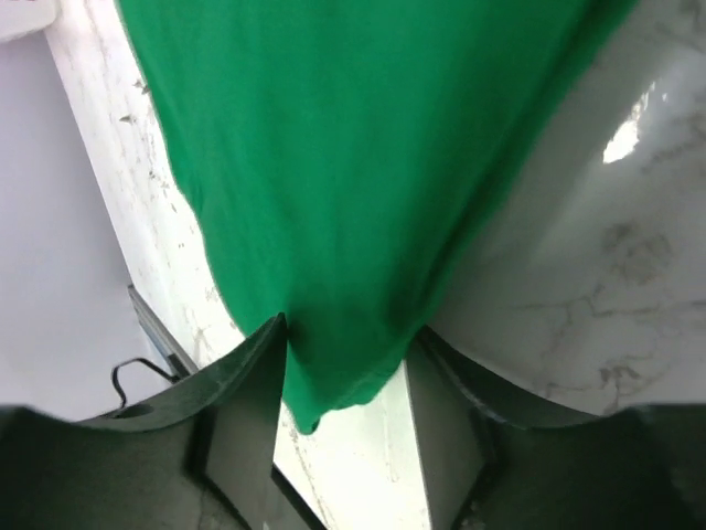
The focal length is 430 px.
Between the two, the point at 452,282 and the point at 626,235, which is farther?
the point at 452,282

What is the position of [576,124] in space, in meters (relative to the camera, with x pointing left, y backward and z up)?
(-0.046, -0.086, 0.029)

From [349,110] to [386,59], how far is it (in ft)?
0.062

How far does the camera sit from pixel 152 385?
831 millimetres

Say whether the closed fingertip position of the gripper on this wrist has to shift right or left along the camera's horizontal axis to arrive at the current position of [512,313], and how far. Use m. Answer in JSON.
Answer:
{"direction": "right", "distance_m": 0.045}

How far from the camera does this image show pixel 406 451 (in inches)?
7.35

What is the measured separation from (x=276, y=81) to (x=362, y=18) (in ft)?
0.129

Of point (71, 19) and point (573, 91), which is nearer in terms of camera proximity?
point (573, 91)

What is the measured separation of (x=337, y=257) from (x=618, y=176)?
81 millimetres

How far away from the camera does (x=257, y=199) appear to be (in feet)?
0.531

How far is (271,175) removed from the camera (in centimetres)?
15.0

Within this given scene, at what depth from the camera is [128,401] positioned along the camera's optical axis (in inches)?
31.99

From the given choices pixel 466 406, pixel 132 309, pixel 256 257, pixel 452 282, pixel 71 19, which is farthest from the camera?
pixel 132 309

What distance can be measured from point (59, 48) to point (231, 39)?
480mm

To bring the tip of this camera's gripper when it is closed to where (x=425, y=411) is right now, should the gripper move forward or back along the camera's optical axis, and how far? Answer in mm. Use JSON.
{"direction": "back", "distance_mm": 38}

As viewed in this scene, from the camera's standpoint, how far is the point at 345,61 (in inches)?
4.34

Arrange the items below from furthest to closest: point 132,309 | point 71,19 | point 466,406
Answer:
point 132,309 → point 71,19 → point 466,406

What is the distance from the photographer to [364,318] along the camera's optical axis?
0.139 meters

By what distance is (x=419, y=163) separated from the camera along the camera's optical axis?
10.5 cm

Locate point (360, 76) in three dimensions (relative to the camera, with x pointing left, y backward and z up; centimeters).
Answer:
(-0.2, -10.9, 4.8)

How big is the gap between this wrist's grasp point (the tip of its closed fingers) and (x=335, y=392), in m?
0.028

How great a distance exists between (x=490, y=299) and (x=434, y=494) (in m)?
0.052

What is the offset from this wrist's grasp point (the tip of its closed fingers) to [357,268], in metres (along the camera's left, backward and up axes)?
(-0.004, 0.015, 0.020)

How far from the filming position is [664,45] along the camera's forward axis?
0.234 ft

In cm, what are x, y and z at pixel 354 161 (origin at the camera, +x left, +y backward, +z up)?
(-0.1, -12.2, 2.9)

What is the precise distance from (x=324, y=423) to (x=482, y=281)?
166mm
